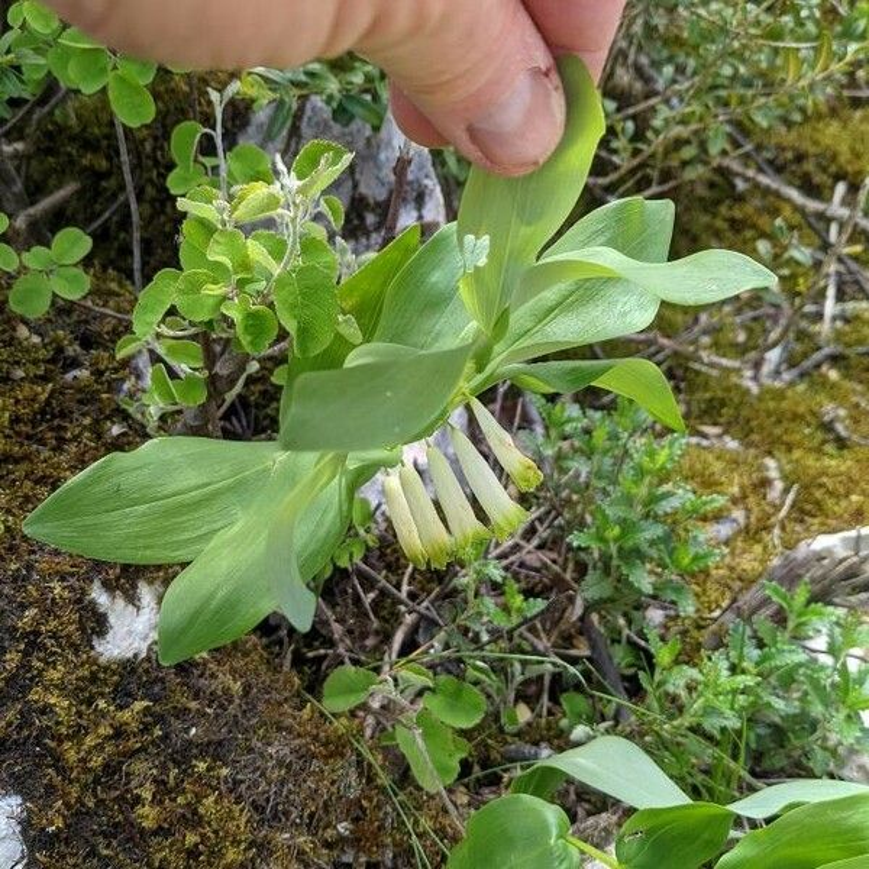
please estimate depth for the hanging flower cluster around 586mm
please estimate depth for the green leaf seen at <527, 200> around 528mm
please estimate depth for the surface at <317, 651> around 762mm
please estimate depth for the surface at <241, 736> around 686mm
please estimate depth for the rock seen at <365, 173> around 894mm
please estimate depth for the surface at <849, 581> around 775mm
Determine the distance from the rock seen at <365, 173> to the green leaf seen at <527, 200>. around 380mm
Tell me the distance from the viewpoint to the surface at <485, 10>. around 504mm
